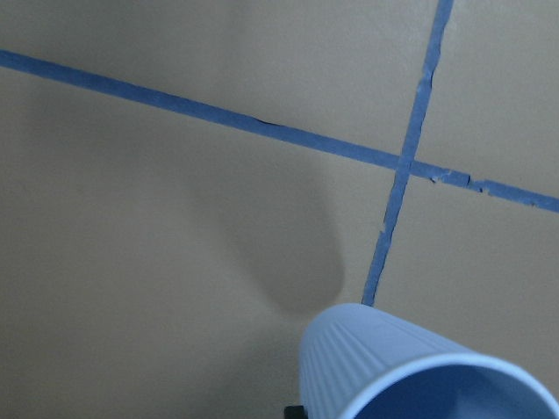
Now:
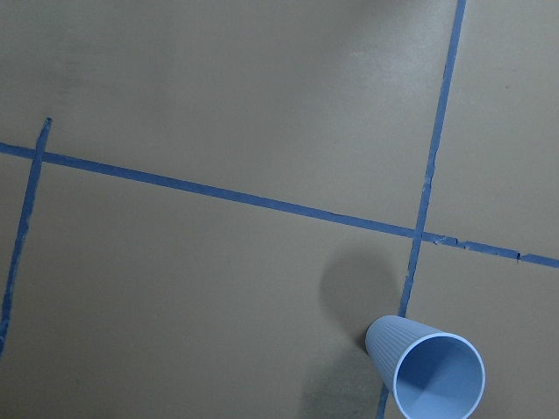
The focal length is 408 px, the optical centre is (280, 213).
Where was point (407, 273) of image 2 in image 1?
[382, 228]
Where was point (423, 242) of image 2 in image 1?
[412, 178]
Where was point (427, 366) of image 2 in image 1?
[402, 382]
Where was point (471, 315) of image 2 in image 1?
[484, 300]
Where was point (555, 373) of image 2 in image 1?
out of view
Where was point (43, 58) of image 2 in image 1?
out of view
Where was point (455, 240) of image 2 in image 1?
[467, 177]
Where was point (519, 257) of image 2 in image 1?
out of view
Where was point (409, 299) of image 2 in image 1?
[383, 269]
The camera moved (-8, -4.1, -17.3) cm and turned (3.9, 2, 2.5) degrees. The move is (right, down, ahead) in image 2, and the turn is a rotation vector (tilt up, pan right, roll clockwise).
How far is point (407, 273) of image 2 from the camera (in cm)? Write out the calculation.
In image 1: (382, 228)
Lens distortion: small
With the camera's turn undone = (382, 228) rotated by (-3.9, -2, -2.5) degrees = (369, 252)
Shift in x = 369 − 407 = -38 px
Pixels from centre = 369 − 280 = 89 px
Depth = (focal length × move right − pixels from centre × move ahead) / shift = (408 × (-8) − 89 × (-17.3)) / (-38) = (-3264 − (-1539.7)) / (-38) = -1724.3 / (-38) = 45.4 cm
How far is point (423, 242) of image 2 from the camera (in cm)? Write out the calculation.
In image 1: (412, 178)
Lens distortion: small
With the camera's turn undone = (412, 178) rotated by (-3.9, -2, -2.5) degrees = (395, 201)
Shift in y = 201 − 242 = -41 px
Pixels from centre = 201 − 213 = -12 px
Depth = (focal length × move down − pixels from centre × move ahead) / shift = (408 × (-4.1) − (-12) × (-17.3)) / (-41) = (-1672.8 − 207.6) / (-41) = -1880.4 / (-41) = 45.9 cm
